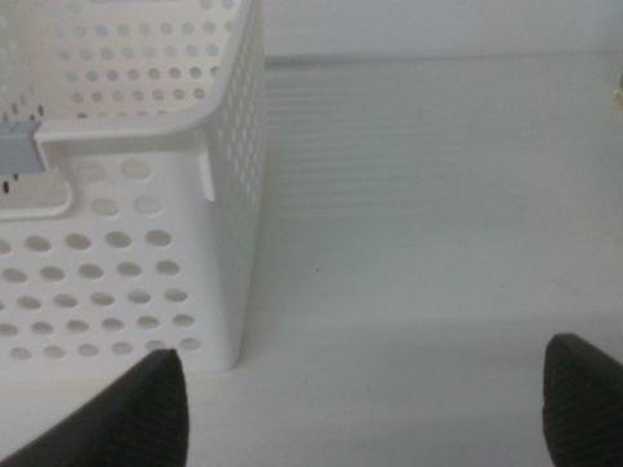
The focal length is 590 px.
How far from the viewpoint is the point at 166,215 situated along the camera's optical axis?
0.222 metres

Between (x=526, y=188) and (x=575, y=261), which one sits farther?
(x=526, y=188)

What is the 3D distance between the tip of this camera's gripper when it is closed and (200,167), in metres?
0.117

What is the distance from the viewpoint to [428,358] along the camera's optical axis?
11.29 inches

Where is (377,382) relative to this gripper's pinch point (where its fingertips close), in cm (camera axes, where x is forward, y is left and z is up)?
(15.8, -1.9, -3.9)

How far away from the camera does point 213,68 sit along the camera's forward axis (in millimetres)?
430

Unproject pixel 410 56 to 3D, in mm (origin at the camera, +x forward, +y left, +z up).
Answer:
(597, -102, 181)

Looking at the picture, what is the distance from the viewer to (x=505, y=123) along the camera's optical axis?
49.7 centimetres

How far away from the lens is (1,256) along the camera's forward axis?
23.2 centimetres

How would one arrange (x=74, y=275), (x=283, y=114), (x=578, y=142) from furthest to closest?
(x=283, y=114) → (x=578, y=142) → (x=74, y=275)

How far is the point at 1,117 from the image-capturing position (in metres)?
0.398

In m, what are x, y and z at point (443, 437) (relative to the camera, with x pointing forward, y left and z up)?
(0.250, -0.057, -0.088)

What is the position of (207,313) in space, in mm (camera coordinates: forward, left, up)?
(257, 45, -34)

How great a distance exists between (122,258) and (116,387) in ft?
0.464

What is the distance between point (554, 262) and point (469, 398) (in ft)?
0.390

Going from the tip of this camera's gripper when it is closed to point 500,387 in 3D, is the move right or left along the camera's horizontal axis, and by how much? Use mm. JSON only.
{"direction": "right", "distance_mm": 76}

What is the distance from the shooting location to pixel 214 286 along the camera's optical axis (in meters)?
0.248

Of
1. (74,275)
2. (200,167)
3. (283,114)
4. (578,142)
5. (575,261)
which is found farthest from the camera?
(283,114)

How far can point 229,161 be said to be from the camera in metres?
0.250

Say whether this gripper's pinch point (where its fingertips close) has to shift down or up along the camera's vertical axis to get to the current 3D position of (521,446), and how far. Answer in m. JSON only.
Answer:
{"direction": "down", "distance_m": 0.059}

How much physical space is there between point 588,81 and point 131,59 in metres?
0.420

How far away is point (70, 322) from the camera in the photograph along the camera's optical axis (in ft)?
0.847

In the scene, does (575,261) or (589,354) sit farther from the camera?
(575,261)

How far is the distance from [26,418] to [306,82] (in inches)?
16.62

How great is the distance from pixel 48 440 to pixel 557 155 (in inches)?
17.12

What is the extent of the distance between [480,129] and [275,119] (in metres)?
0.180
